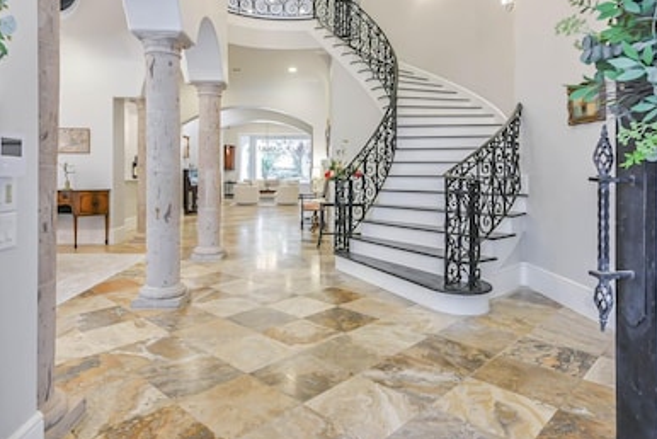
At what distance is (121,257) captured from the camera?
5760 millimetres

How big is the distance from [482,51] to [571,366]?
18.2 ft

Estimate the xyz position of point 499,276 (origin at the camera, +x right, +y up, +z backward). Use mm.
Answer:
(1505, -481, -4118)

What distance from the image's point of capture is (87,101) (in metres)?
6.62

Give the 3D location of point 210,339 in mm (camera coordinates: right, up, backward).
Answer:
(-812, -793, -3014)

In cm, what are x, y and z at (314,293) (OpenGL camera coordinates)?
(-15, -66, -417)

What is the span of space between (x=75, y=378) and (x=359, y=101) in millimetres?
6127

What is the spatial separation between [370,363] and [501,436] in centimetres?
84

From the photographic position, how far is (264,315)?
3.53 metres

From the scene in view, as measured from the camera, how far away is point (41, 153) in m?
1.77

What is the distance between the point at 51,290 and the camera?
1929 mm

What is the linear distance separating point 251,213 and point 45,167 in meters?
9.69

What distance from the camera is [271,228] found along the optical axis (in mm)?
8523

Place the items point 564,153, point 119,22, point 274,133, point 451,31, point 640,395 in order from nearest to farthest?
point 640,395, point 564,153, point 119,22, point 451,31, point 274,133

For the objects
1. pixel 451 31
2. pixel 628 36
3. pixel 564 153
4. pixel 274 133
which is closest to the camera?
pixel 628 36

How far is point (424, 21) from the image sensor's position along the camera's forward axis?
25.7 feet

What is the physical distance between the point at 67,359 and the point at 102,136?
200 inches

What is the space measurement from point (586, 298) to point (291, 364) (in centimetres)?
238

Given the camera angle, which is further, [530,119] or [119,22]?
[119,22]

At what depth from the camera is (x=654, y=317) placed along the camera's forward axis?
1.15 m

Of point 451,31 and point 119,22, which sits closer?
point 119,22

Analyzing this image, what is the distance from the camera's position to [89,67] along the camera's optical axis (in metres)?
6.49

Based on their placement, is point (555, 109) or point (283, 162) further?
point (283, 162)
